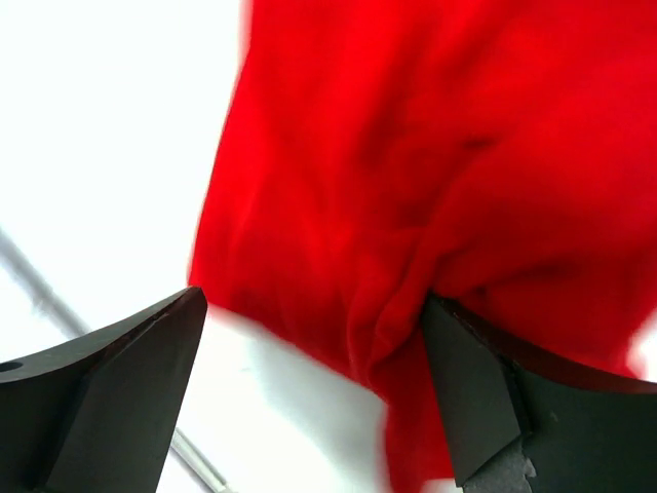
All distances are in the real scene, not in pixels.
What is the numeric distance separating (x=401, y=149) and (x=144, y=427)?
4.37 inches

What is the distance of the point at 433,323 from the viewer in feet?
0.434

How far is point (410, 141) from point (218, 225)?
8.5 centimetres

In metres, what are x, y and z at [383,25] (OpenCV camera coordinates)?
(0.017, -0.072, 0.125)

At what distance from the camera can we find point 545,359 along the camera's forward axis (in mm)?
82

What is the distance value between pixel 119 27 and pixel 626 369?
23.5 centimetres

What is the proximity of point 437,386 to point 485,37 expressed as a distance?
0.107 metres

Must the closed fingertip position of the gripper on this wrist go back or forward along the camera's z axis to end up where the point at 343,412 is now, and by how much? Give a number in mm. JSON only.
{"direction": "forward", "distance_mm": 30}

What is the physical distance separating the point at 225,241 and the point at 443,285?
8.9cm

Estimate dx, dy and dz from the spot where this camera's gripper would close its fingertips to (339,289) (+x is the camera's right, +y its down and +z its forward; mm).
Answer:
(10, -3, 1)

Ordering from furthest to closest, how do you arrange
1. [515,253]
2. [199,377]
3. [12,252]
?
[12,252] → [199,377] → [515,253]

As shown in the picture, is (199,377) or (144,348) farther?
(199,377)

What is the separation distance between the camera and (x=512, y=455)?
0.076 m

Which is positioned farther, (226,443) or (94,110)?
(226,443)

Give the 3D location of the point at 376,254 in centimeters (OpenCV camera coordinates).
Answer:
(1.7, 0.1, 14.1)

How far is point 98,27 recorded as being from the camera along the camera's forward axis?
18.0 centimetres

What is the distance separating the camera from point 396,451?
161 millimetres

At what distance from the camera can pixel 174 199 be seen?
0.613ft

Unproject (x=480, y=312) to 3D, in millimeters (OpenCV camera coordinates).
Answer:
(51, 20, 133)

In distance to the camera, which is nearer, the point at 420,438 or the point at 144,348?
the point at 144,348

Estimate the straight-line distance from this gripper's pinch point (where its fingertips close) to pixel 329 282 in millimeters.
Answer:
8

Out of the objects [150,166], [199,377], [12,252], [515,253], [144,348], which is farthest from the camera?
[12,252]

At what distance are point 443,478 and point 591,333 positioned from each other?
8.2 cm

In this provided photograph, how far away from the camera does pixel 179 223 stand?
189 mm

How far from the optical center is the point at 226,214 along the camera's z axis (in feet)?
0.543

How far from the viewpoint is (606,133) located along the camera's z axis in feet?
0.362

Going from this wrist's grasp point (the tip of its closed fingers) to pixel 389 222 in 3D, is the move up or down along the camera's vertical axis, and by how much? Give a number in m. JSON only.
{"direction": "up", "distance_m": 0.027}
